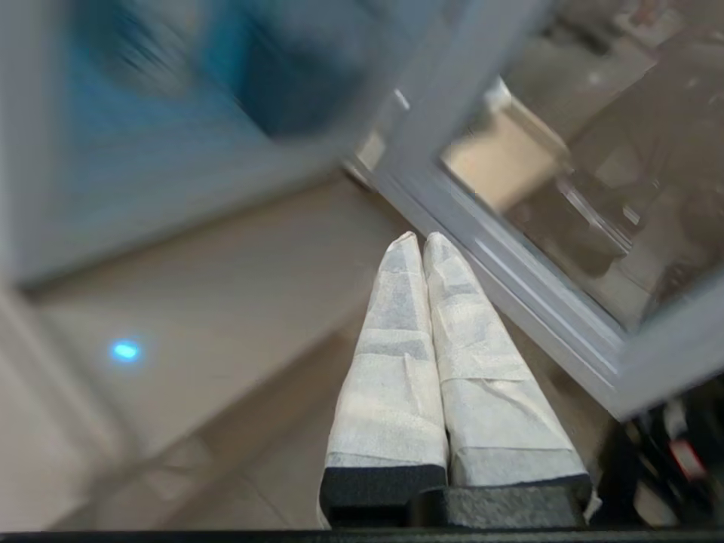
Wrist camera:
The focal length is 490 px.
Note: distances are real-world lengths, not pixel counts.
Operator: How far are the spot at x=447, y=23 and the spot at x=286, y=339 from each other? Reply in plain English.
Robot: Roughly 0.303m in a straight line.
Operator: distance the spot at x=127, y=445 and the spot at x=325, y=69
Reply in plain English.
Robot: Roughly 0.336m.
Operator: Estimate the distance between the camera and the spot at x=292, y=257. Reply in plain English.
Robot: Close to 0.477m.
Operator: distance from camera to the spot at x=286, y=339? Reply in plain English.
Robot: That's 0.418m.
Operator: Is the spot at x=127, y=445 or is the spot at x=447, y=23 the farther one from the camera? Reply in plain English.
Robot: The spot at x=447, y=23 is the farther one.
Operator: Distance of the spot at x=163, y=410 from the lens? Reply in plain English.
Robot: 0.341m, roughly.
